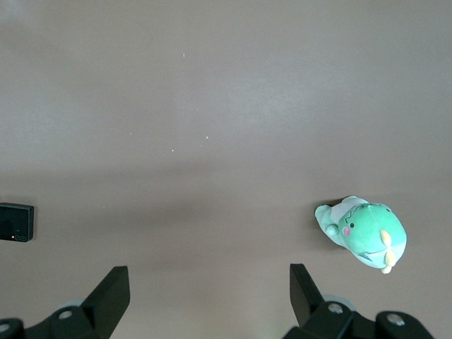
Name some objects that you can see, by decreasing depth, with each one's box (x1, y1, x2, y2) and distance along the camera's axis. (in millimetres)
black electronic box: [0, 203, 34, 242], 605 mm
green dinosaur plush toy: [315, 196, 407, 274], 442 mm

